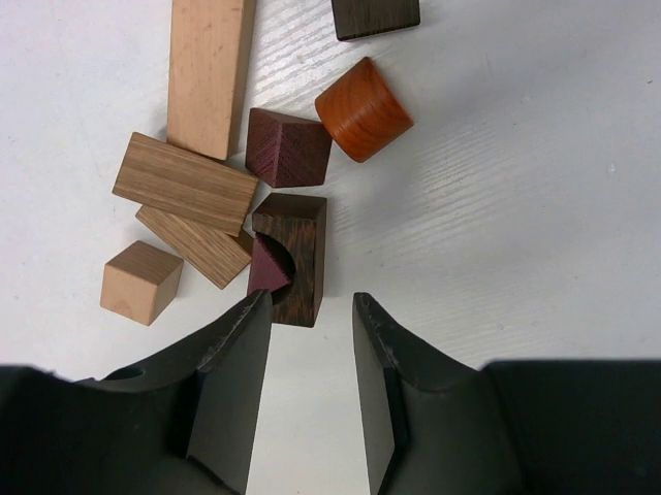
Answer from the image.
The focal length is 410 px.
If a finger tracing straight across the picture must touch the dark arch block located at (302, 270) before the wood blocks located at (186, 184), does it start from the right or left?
Right

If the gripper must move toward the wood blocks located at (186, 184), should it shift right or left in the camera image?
Left

